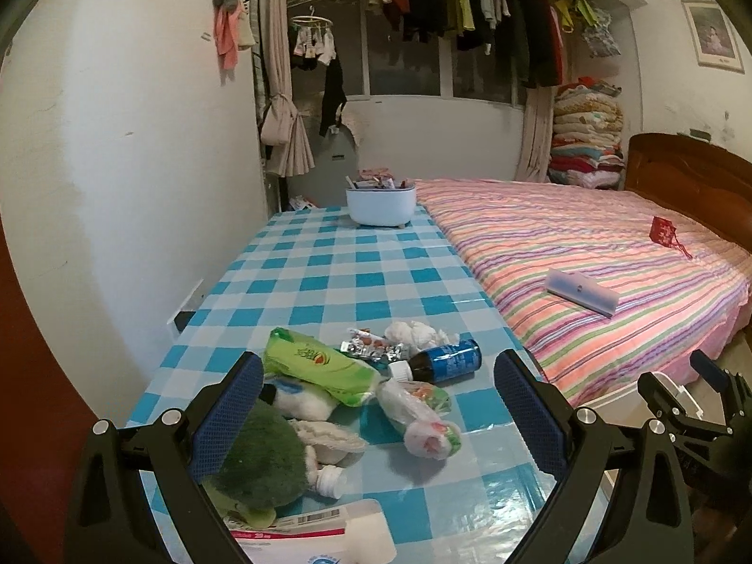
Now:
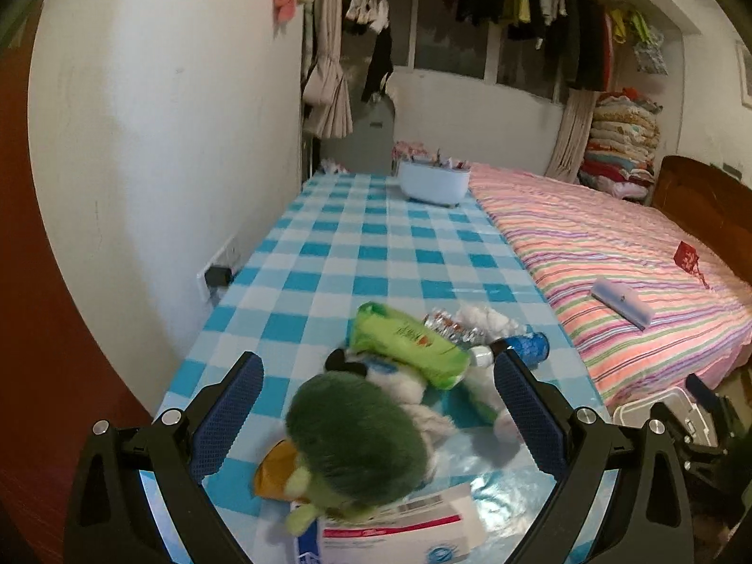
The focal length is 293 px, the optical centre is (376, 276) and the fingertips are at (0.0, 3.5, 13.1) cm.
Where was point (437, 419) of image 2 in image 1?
[333, 434]
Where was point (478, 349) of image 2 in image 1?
[398, 363]
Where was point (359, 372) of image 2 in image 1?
[266, 393]
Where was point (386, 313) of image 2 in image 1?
[291, 337]
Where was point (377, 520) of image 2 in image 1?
[277, 528]
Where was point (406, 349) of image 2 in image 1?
[305, 369]
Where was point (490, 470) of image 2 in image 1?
[411, 487]
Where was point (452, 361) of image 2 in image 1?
[352, 378]
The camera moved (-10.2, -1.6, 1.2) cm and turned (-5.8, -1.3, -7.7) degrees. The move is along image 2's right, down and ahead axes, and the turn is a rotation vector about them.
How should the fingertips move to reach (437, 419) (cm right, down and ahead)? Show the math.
Match in image 1: (333, 434)
Lens distortion: too large to triangulate
Depth: about 23.2 cm
Right of the camera: about 5.3 cm
Down from the camera: about 12.6 cm
From the fingertips = (right, down, depth) - fingertips = (5.3, 12.6, 23.2) - (0.0, 3.5, 13.1) = (5.3, 9.1, 10.1) cm
Between the fingers? no
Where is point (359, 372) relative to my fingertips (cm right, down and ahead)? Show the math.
Match in image 1: (266, 393)
Lens distortion: too large to triangulate
Depth: about 27.5 cm
Right of the camera: about -1.7 cm
Down from the camera: about 9.4 cm
From the fingertips = (right, down, depth) - fingertips = (-1.7, 9.4, 27.5) - (0.0, 3.5, 13.1) = (-1.7, 5.9, 14.4) cm
Between the fingers? no
